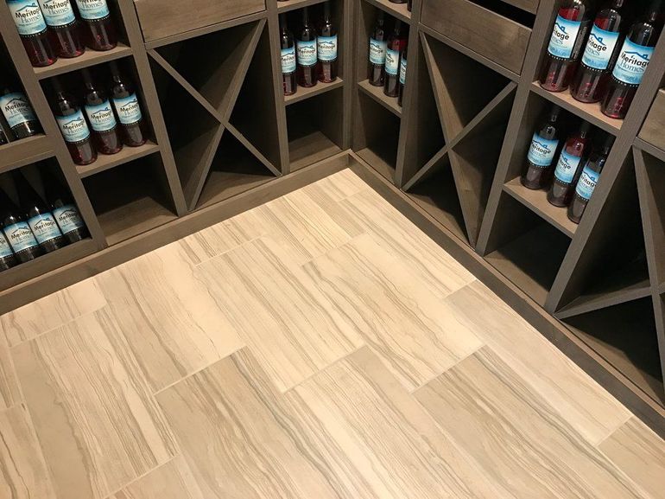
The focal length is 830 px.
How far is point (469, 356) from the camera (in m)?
2.386
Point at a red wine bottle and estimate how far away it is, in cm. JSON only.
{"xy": [589, 179], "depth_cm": 213.3}
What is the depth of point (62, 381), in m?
2.331
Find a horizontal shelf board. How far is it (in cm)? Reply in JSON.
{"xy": [82, 61], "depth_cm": 220.5}
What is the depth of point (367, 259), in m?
2.666
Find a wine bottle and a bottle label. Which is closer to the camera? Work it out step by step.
Wine bottle: at (72, 125), depth: about 232.3 cm
Bottle label: at (632, 62), depth: about 191.8 cm
Depths: 191.8 < 232.3
Answer: bottle label
